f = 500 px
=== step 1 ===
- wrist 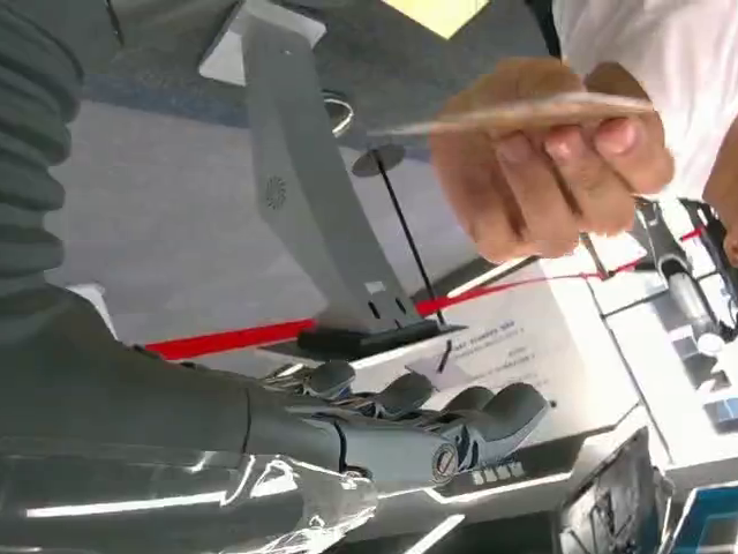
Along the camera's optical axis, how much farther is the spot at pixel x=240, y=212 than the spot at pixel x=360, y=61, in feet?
2.5 ft.
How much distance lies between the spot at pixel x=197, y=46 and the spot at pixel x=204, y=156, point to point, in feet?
1.9 ft.
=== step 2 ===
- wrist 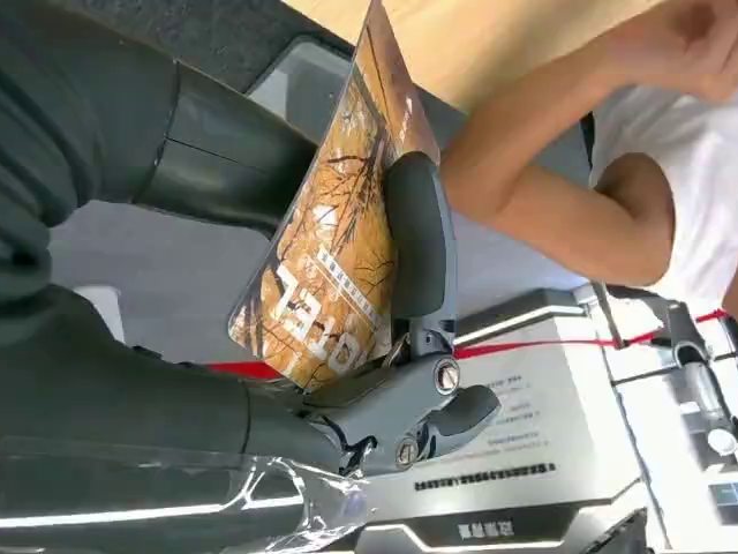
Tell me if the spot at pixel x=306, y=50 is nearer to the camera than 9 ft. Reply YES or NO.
YES.
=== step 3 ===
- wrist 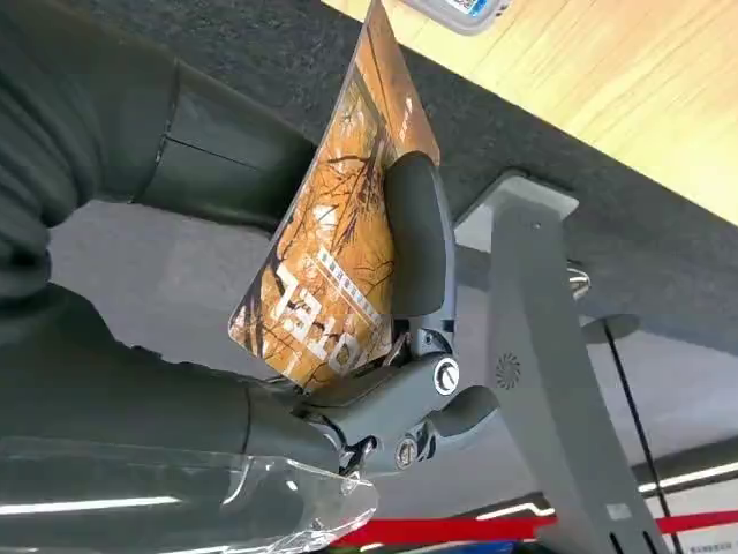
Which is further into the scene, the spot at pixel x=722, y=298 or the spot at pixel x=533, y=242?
The spot at pixel x=722, y=298.
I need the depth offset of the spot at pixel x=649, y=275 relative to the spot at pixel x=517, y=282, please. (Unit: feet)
2.0 ft.
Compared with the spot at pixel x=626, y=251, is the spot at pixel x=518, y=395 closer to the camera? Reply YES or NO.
YES.
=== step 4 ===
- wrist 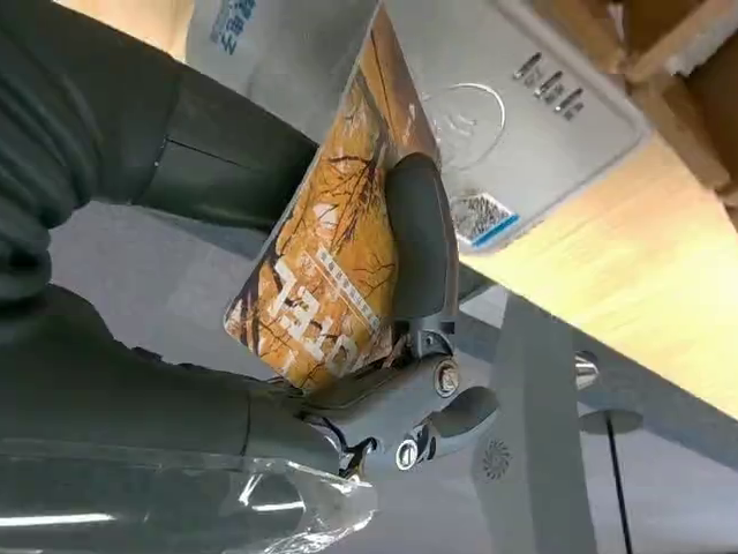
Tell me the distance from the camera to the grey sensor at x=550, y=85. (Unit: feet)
0.4 ft.
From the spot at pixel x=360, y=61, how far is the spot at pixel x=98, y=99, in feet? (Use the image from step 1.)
2.9 ft.
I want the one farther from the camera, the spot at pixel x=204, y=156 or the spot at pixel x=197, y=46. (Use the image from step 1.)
The spot at pixel x=204, y=156.
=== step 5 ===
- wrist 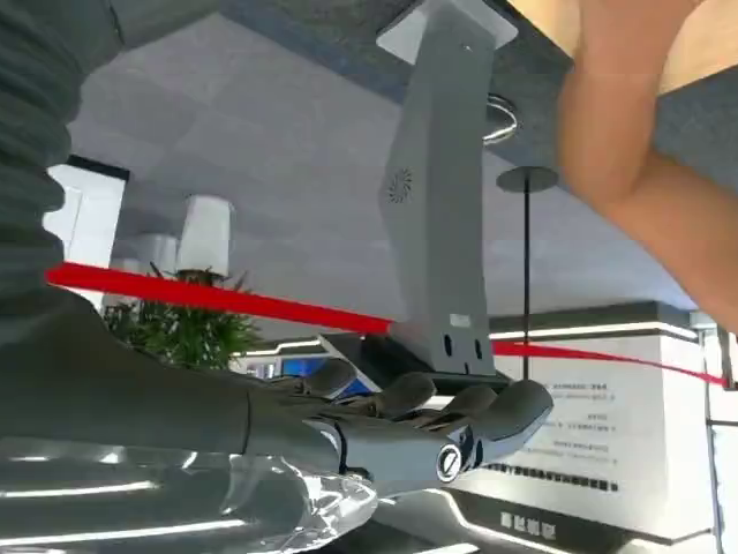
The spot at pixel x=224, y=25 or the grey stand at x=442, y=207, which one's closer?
The grey stand at x=442, y=207.
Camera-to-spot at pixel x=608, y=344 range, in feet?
16.3 ft.
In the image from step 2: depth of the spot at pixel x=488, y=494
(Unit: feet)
17.0 ft.
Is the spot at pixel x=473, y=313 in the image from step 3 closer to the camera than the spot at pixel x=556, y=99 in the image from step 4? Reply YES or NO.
NO.
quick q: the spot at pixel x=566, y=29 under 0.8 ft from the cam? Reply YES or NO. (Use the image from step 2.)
NO.
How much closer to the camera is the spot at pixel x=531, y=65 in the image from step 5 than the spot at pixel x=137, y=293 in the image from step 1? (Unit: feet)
4.9 ft.
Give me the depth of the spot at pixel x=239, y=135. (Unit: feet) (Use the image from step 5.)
7.1 ft.
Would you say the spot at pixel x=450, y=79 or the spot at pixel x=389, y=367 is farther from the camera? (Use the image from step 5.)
The spot at pixel x=450, y=79.
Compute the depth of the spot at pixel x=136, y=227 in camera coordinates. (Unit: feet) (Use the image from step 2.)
7.4 ft.
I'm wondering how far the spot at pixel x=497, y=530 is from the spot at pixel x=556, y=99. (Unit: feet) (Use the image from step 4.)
3.9 ft.
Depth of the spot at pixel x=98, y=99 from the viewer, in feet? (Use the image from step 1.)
5.1 ft.
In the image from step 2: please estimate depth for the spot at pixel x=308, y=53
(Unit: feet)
4.7 ft.
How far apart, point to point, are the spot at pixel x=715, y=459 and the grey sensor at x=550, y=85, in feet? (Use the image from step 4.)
10.2 ft.
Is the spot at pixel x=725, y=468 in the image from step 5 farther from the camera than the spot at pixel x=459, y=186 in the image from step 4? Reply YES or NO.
YES.
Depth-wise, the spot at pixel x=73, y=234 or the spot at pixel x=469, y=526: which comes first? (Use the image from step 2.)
The spot at pixel x=73, y=234.
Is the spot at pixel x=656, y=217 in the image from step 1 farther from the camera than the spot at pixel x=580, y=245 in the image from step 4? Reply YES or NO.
YES.
